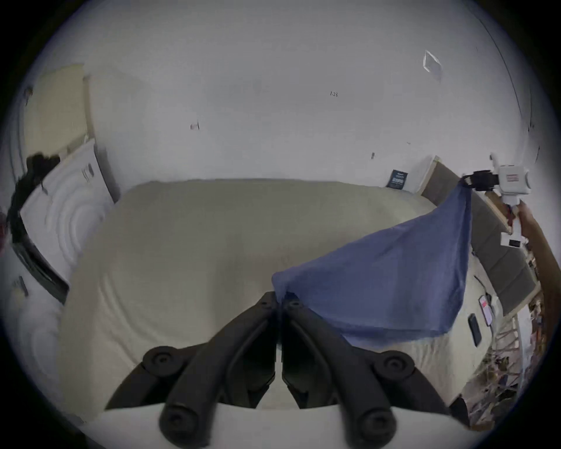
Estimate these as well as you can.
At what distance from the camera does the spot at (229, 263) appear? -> around 17.1 inches
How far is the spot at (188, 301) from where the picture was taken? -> around 13.3 inches
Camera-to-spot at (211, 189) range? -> around 27.6 inches
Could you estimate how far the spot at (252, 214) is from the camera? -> around 23.5 inches
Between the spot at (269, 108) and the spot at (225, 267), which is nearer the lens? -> the spot at (225, 267)
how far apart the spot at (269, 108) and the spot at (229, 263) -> around 26.0 inches
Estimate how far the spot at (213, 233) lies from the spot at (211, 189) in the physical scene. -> around 11.3 inches
